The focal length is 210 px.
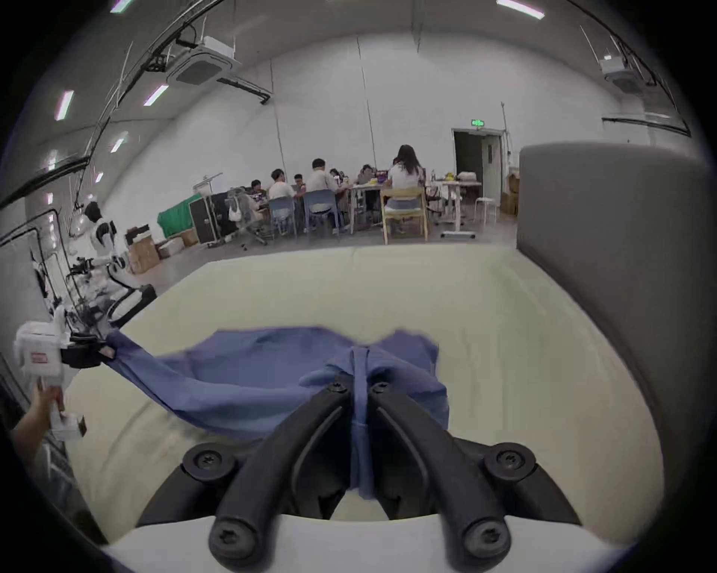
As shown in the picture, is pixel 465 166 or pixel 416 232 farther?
pixel 465 166

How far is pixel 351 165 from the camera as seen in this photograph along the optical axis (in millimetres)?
4959

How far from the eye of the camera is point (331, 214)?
3.069 m

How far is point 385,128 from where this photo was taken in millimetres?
4336

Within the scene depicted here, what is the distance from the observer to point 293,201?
310.3 cm

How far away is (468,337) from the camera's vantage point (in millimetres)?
427

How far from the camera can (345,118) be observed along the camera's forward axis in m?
4.323

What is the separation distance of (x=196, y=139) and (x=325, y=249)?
8.230 meters

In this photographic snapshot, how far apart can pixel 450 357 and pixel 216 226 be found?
5527mm

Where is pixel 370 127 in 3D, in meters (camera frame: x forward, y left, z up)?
(4.371, -0.308, 4.028)

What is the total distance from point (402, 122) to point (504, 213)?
3.409 m

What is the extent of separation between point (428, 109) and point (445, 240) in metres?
4.086

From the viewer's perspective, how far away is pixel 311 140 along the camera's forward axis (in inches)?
185.94

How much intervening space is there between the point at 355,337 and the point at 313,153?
19.282 ft

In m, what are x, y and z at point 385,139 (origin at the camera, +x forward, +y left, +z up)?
(4.486, -0.682, 3.708)

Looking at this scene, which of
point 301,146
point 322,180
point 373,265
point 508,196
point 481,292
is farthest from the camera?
point 301,146

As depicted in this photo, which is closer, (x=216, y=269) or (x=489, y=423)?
(x=489, y=423)

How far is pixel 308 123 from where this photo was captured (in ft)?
14.696

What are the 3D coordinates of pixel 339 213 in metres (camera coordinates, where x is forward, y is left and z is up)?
(3.003, 0.281, 1.081)

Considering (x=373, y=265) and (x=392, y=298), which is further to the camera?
(x=373, y=265)

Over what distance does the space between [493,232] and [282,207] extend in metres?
3.333

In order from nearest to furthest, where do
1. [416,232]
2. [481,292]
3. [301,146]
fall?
[481,292] < [416,232] < [301,146]

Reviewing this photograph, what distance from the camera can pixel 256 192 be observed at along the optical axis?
4215mm
